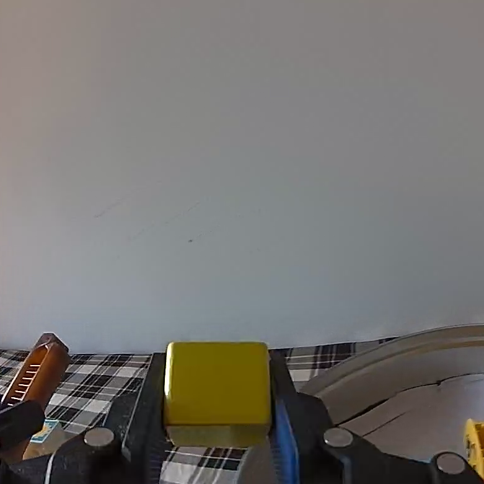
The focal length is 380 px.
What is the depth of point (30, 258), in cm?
51.2
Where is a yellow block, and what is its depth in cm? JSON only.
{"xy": [218, 397], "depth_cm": 9.7}
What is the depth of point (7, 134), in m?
0.459
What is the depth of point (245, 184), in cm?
37.6
